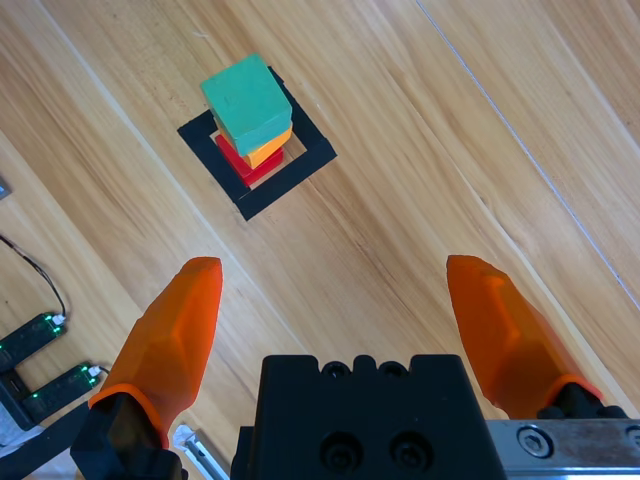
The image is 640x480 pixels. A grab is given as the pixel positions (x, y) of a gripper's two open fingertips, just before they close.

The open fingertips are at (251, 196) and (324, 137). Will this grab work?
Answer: No

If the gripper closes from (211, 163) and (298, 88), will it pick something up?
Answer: Yes

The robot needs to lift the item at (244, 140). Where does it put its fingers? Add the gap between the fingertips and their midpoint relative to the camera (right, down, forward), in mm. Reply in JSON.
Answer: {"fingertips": [[210, 141], [288, 89]], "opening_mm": 64, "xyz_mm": [-47, -90, 264]}

